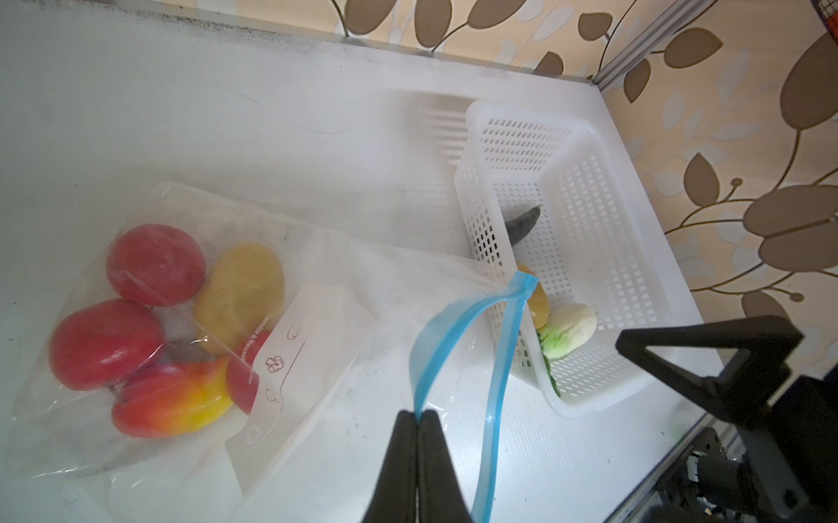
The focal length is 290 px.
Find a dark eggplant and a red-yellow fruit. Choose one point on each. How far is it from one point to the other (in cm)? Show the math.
Dark eggplant: pixel (524, 223), depth ~ 42.3 cm
Red-yellow fruit: pixel (177, 403), depth ~ 21.1 cm
Offset across the image ~ 36.1 cm
Depth offset = 42.3 - 21.1 = 21.2 cm
Distance = sqrt(offset across the image**2 + depth offset**2) = sqrt(36.1**2 + 21.2**2) = 41.9 cm
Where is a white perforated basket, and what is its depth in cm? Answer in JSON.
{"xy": [602, 227], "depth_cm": 45.4}
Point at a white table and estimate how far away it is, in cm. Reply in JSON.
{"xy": [227, 113], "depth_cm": 33.2}
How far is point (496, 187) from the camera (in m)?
0.472
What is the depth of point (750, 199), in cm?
58.9
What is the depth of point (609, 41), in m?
0.661
